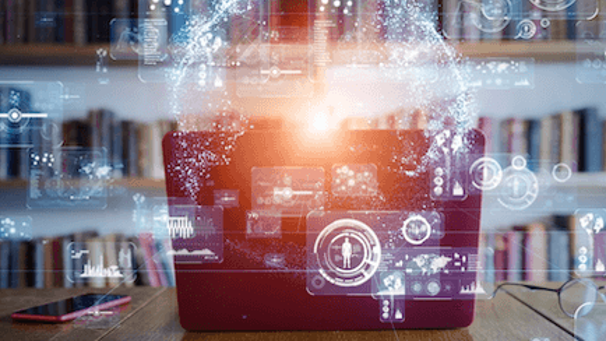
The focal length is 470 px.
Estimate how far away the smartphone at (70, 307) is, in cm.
67.5
